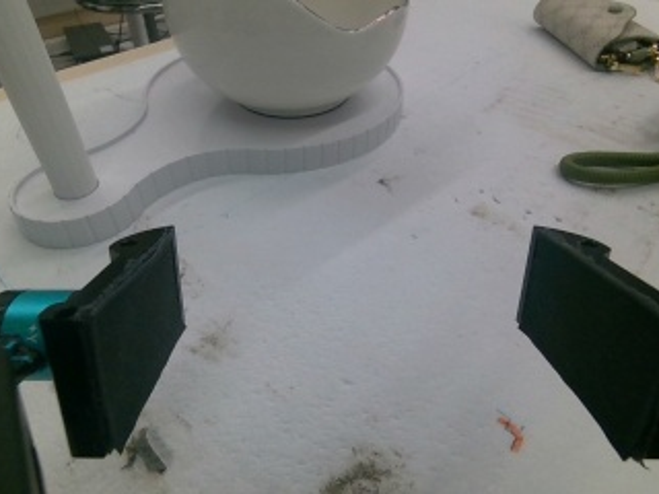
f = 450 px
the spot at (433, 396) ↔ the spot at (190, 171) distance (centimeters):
16.2
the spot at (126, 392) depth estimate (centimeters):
7.5
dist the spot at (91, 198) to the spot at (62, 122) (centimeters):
3.6
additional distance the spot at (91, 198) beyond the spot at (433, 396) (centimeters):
5.2
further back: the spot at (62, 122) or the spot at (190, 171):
spot at (190, 171)
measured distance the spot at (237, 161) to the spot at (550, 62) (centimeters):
28.7
